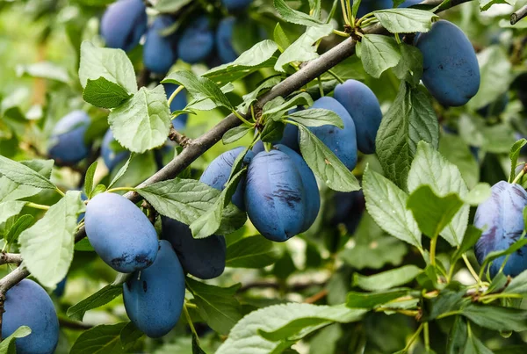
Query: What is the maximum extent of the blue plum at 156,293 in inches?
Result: around 2in
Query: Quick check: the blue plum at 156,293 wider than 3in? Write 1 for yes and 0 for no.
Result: 0
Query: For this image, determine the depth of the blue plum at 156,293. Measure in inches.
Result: around 18in
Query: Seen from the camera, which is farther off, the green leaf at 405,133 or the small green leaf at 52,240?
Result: the green leaf
